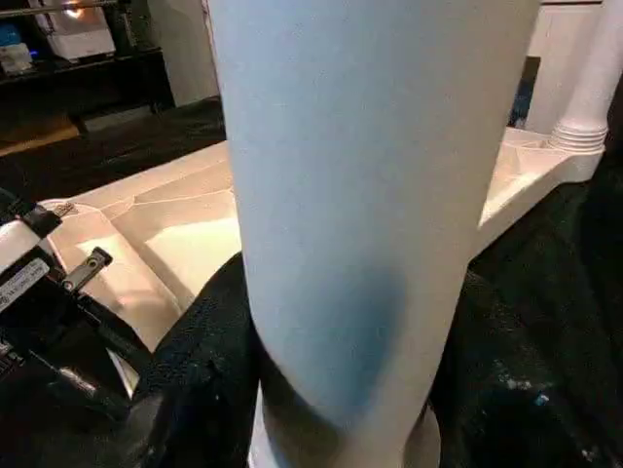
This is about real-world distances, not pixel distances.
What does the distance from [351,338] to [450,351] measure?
2.3cm

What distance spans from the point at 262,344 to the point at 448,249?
3.9cm

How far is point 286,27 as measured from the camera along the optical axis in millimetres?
43

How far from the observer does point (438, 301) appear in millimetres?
63

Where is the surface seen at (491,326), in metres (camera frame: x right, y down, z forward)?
(0.032, 0.016, 0.069)

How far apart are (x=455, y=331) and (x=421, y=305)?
17 millimetres

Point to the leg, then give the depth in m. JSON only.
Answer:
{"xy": [360, 195], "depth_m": 0.050}

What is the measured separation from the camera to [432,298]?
6.1 centimetres

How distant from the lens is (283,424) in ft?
0.263

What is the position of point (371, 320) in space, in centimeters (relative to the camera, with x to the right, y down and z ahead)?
(0.9, 1.3, 6.0)

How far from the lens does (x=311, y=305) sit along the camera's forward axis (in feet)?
0.198

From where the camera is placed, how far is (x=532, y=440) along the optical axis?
0.055m

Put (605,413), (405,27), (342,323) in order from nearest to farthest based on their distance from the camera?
(405,27) < (342,323) < (605,413)

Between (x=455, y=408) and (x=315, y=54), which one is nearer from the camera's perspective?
(x=315, y=54)

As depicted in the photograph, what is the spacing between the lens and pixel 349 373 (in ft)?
0.216

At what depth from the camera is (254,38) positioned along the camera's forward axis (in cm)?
4.5

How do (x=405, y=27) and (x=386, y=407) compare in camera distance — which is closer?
(x=405, y=27)
